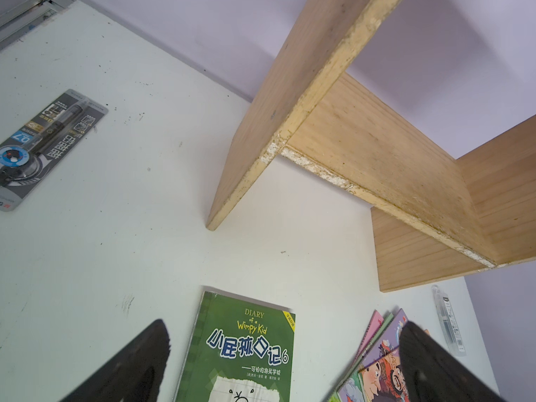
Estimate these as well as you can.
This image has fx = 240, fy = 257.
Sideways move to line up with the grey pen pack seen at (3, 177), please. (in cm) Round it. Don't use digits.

thirty-two centimetres left

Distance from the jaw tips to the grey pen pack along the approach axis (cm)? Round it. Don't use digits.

nineteen centimetres

